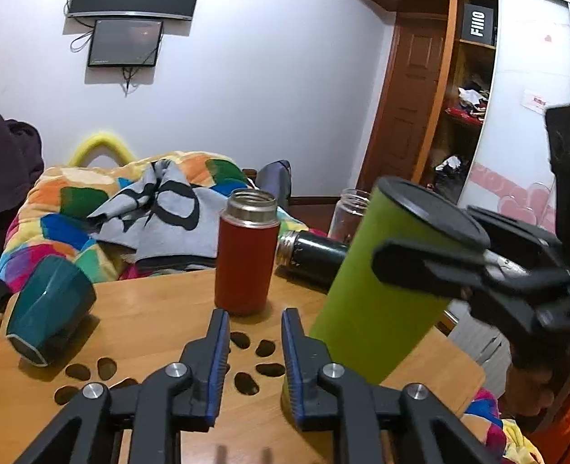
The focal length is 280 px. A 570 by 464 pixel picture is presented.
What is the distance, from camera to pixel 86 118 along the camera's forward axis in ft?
4.026

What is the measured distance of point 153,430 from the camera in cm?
4.8

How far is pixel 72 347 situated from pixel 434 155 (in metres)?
1.754

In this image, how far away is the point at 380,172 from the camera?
2.442 meters

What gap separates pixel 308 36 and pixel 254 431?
2.262 meters

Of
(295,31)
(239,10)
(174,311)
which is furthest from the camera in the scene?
(295,31)

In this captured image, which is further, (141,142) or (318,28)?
(318,28)

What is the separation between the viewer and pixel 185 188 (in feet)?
1.963

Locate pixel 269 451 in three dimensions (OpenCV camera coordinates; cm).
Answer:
(-0.7, 16.0, 15.8)

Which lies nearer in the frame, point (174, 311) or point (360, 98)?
point (174, 311)

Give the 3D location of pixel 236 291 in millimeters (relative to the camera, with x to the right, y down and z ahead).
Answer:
(-50, 61, 280)

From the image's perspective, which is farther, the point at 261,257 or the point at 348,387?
the point at 261,257

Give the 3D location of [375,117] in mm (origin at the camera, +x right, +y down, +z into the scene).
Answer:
(870, -1087, 2396)

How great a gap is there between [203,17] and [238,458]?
1938mm

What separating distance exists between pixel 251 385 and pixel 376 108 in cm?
267.6

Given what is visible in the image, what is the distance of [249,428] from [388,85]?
2721 millimetres

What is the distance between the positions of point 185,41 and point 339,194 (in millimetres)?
1976

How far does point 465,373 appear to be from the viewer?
0.261 m

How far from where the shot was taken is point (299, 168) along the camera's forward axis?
2.303 metres

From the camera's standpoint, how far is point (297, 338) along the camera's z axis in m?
0.095

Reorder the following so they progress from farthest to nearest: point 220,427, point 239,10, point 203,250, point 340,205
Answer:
1. point 239,10
2. point 203,250
3. point 340,205
4. point 220,427

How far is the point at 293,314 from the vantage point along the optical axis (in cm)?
11.1

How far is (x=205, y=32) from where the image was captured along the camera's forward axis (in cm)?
136.0
